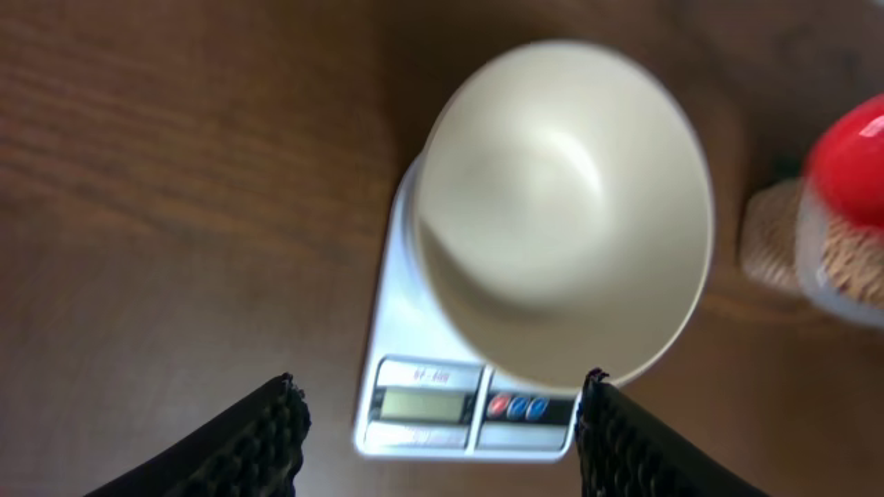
**Question:** On the image's horizontal axis, does the white bowl @ [562, 206] fall left or right of the display @ [409, 405]?
**Answer:** right

**Question:** Looking at this wrist camera image, in which direction, left or right, would the red button @ [499, 402] have to be shifted to sit in line with the gripper?
**Answer:** left

**Question:** Is the straight-line distance from the robot's fingertips to the white scale @ [444, 409] at most 46 centimetres? Return a boolean.
**Answer:** true

**Question:** If someone slid the white bowl @ [562, 206] over to the display @ [409, 405], would it travel up or down in the frame?
**Answer:** down

